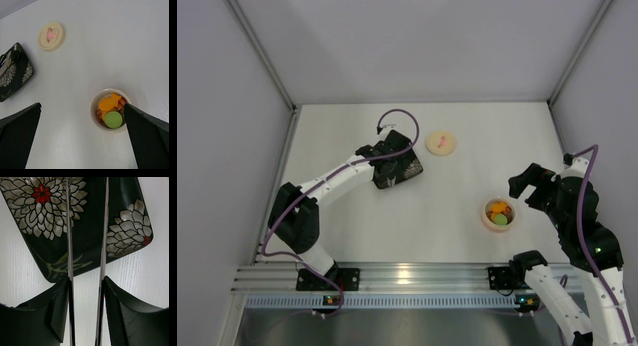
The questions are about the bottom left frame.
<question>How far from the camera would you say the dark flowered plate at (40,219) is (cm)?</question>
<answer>I'd estimate 22.3 cm.</answer>
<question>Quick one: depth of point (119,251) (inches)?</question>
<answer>Looks like 8.8 in.</answer>
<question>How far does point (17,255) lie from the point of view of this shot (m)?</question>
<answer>Somewhere near 0.245 m.</answer>
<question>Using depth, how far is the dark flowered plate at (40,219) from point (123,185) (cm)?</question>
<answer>About 14.0 cm.</answer>
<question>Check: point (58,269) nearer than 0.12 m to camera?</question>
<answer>No</answer>
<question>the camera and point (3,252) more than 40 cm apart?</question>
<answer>No</answer>
